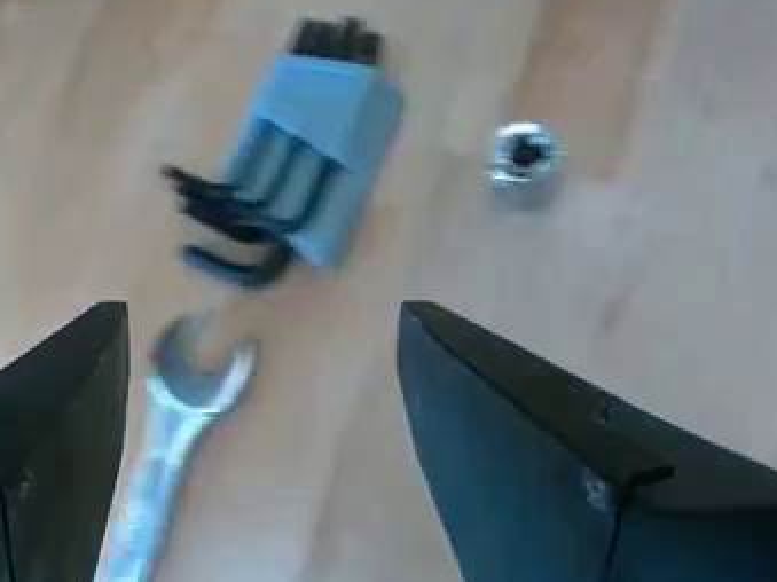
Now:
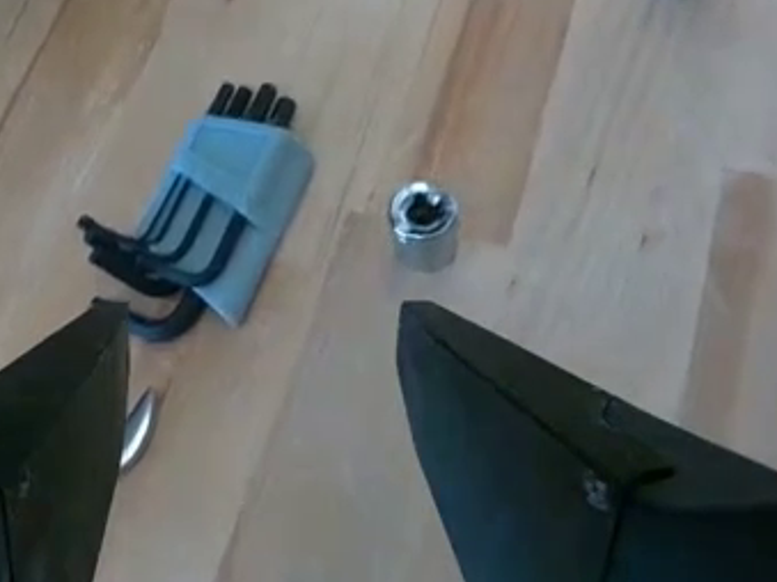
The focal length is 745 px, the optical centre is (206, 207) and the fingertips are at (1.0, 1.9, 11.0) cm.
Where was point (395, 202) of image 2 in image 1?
[492, 143]
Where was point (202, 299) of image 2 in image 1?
[293, 245]
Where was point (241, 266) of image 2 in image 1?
[334, 211]
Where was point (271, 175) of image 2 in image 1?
[361, 116]
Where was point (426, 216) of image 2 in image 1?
[525, 158]
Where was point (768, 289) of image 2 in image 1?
out of view
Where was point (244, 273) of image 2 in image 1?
[337, 217]
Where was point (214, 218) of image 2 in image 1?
[303, 163]
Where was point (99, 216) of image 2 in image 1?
[184, 163]
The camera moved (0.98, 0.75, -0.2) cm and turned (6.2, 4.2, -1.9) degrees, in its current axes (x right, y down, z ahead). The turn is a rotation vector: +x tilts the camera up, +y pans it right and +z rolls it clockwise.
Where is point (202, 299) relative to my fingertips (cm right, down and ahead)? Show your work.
Same point in image 1: (293, 245)
Lens distortion: small
Corrected for the turn = (293, 245) rotated by (-6.2, -4.2, 1.9) degrees = (236, 328)
Disparity in x = 236 - 202 = 34 px
Pixels from centre = 236 - 206 = 30 px
Depth = (focal length × move right - pixels from centre × move ahead) / disparity = (745 × 0.98 - 30 × (-0.2)) / 34 = (730.1 - (-6)) / 34 = 736.1 / 34 = 21.7 cm
Right of the camera = (x - centre x) × depth / focal length = (202 - 206) × 21.7 / 745 = -0.1 cm
Down from the camera = (y - centre y) × depth / focal length = (299 - 207) × 21.7 / 745 = 2.7 cm
Offset = (right, down, depth) - fingertips = (-0.1, 2.7, 21.7) - (1.0, 1.9, 11.0) = (-1.1, 0.8, 10.7) cm
If I closed now, would that point be between the fingertips? no
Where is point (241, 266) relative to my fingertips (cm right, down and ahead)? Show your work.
Same point in image 1: (334, 211)
Lens distortion: small
Corrected for the turn = (334, 211) rotated by (-6.2, -4.2, 1.9) degrees = (277, 295)
Disparity in x = 277 - 241 = 36 px
Pixels from centre = 277 - 206 = 71 px
Depth = (focal length × move right - pixels from centre × move ahead) / disparity = (745 × 0.98 - 71 × (-0.2)) / 36 = (730.1 - (-14.2)) / 36 = 744.3 / 36 = 20.7 cm
Right of the camera = (x - centre x) × depth / focal length = (241 - 206) × 20.7 / 745 = 1.0 cm
Down from the camera = (y - centre y) × depth / focal length = (266 - 207) × 20.7 / 745 = 1.6 cm
Offset = (right, down, depth) - fingertips = (1.0, 1.6, 20.7) - (1.0, 1.9, 11.0) = (0.0, -0.3, 9.7) cm
If I closed now, would that point be between the fingertips? no
